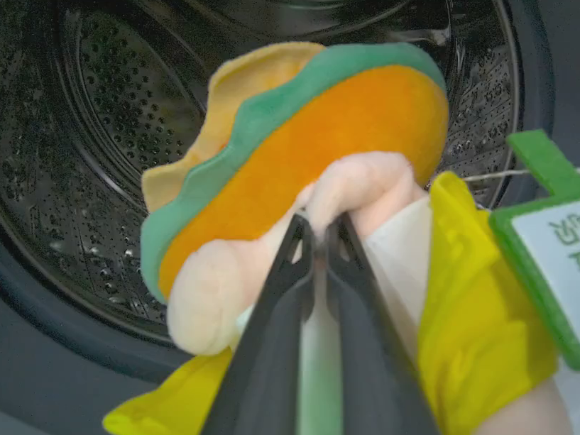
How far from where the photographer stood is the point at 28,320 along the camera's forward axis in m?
0.213

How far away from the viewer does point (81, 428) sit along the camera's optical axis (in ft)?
0.660

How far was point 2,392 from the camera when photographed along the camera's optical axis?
180 millimetres

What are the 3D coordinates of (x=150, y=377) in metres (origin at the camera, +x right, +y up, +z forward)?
(-0.093, -0.108, 0.249)

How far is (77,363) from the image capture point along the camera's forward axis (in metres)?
0.225

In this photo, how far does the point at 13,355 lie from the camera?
19.5cm

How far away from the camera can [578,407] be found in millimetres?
168

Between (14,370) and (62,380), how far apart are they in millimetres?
28

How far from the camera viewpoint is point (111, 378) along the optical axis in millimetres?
235

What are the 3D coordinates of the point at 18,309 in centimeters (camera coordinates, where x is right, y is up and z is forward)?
(-15.2, -5.1, 20.9)

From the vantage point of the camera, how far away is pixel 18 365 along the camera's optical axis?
19.5cm

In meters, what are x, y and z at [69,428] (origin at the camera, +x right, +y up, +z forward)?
(-0.116, -0.111, 0.196)

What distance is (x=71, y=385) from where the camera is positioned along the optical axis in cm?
21.4
